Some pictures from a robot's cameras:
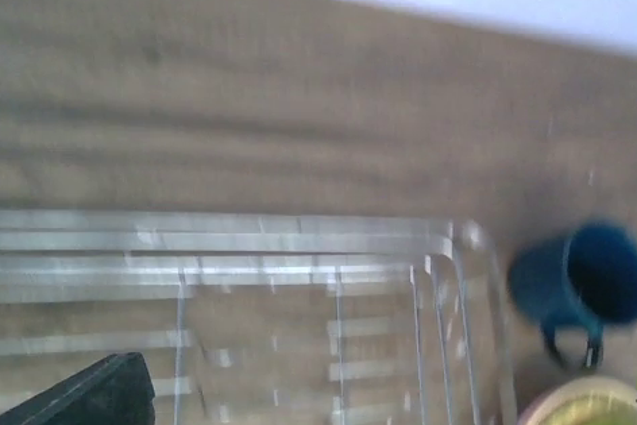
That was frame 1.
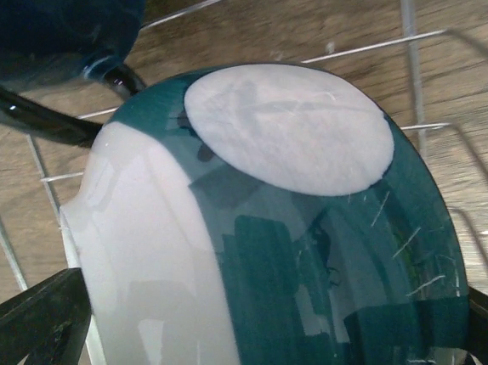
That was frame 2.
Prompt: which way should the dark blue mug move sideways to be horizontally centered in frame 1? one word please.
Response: left

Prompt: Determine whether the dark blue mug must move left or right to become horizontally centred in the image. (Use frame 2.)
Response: right

